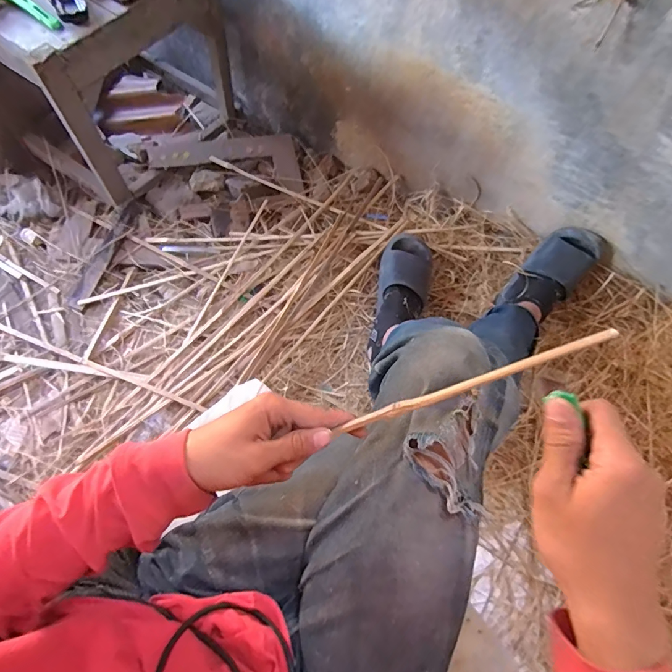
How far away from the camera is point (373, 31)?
2.738 feet

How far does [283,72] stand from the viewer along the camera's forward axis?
1040 millimetres

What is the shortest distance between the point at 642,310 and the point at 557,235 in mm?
261

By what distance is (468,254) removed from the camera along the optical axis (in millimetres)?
1024

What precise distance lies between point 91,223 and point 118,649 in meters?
0.935

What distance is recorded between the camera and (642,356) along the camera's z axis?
2.957ft

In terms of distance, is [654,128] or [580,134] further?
[580,134]

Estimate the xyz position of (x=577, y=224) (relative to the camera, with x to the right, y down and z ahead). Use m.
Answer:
(0.535, -0.247, 0.923)

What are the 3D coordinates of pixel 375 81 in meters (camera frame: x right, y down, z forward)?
(0.087, -0.566, 0.924)

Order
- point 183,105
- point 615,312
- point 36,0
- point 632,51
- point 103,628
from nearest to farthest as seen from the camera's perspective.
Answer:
point 103,628 → point 632,51 → point 36,0 → point 615,312 → point 183,105

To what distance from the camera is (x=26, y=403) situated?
876 millimetres

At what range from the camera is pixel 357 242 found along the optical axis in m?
1.049

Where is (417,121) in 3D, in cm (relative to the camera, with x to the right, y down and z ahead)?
(19.0, -49.7, 96.3)

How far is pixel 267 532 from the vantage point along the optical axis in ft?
1.464

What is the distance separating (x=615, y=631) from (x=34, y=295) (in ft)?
3.858

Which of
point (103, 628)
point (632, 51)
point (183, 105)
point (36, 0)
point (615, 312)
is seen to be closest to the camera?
point (103, 628)

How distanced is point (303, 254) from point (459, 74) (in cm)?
49.4

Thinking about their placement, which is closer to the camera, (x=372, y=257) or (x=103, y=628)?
(x=103, y=628)

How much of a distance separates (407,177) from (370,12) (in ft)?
1.243

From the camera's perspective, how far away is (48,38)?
2.349ft

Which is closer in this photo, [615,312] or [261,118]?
[615,312]

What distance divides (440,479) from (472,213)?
2.773 feet

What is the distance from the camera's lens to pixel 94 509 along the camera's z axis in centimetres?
32.9
